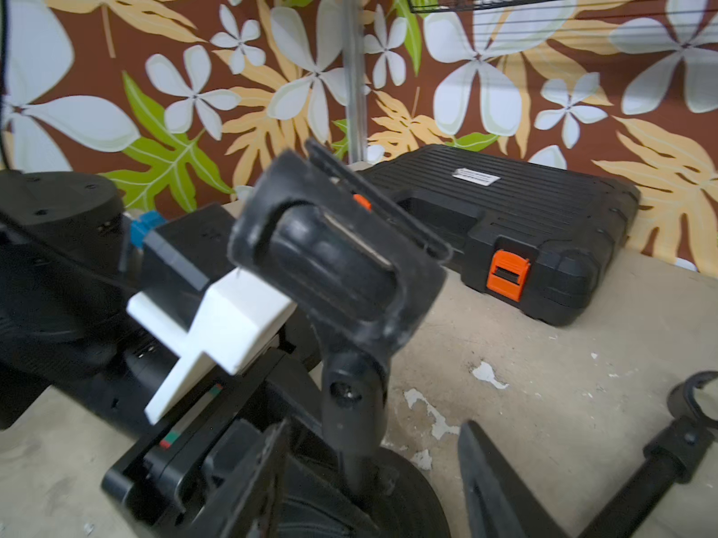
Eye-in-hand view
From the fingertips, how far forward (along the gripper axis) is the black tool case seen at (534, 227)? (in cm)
25.8

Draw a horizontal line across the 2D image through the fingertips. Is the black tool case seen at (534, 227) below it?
no

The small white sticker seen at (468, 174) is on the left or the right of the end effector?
right

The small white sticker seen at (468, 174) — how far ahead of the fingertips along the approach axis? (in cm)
42.4

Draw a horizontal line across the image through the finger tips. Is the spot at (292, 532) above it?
no

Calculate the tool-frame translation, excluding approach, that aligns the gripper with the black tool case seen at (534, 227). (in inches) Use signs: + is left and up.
-7.1, -0.9

